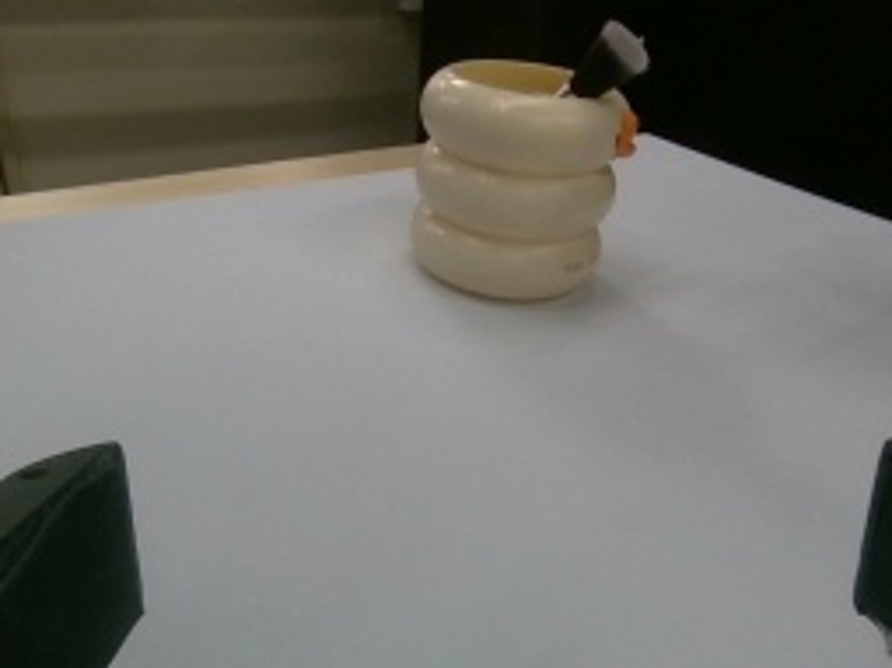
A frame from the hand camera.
So how far away from us is the thin brush seen at (617, 61) in this picture, in millimeters? Leave out the unit.
Answer:
327
So how far away from us is the cup seen at (515, 180) in this picture, in millimeters? Leave out the unit.
Answer:
351
I need the width of the cup seen at (515, 180). (Unit: millimeters) Leave out the unit.
Answer:
97
